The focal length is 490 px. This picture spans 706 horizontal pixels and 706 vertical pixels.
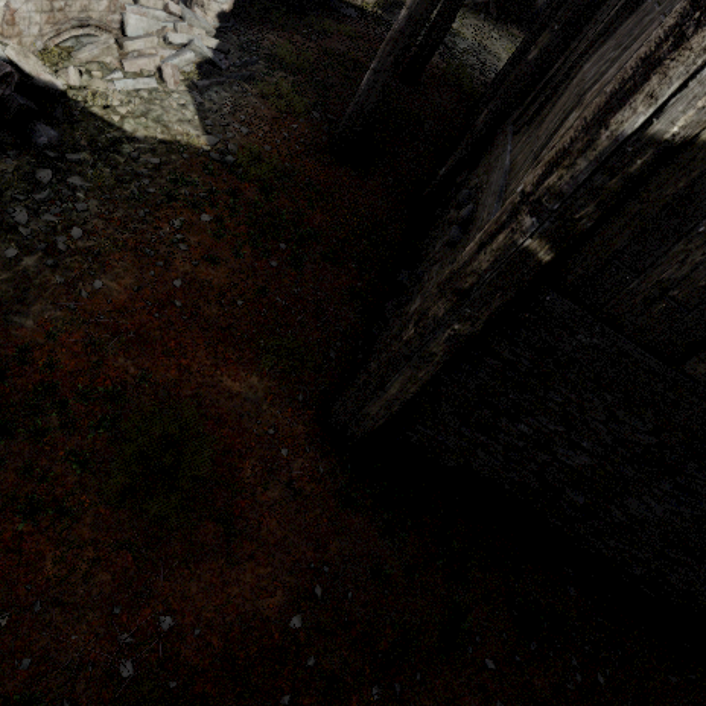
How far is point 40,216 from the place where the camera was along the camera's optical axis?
5.59m

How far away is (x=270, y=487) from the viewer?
5051mm

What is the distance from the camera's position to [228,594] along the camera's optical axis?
4.40 metres

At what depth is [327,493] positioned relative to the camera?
206 inches

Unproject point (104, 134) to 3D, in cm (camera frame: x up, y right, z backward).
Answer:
(319, -363, -668)

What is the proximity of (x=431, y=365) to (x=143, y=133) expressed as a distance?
5753mm

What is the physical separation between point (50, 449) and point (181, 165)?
4.53 metres

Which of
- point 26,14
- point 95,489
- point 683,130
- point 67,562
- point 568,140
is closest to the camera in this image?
point 683,130

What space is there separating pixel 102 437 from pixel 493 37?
19.9 m

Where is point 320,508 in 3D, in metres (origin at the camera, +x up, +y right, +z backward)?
(-1.58, -0.35, -5.12)

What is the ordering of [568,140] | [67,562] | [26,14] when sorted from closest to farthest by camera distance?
[568,140], [67,562], [26,14]

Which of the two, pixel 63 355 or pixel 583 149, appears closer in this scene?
pixel 583 149

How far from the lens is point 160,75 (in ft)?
26.0

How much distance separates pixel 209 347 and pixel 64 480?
1.97m

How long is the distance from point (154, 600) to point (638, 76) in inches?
204

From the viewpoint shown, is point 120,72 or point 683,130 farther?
point 120,72

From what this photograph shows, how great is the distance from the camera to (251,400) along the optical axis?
17.9 ft

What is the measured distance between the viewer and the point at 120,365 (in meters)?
5.05

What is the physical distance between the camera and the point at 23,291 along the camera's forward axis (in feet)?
16.5

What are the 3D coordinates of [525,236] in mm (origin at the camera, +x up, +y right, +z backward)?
(852, 1233, -3522)

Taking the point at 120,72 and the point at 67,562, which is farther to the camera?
the point at 120,72

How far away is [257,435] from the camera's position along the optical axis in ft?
17.3

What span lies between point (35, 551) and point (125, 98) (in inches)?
261
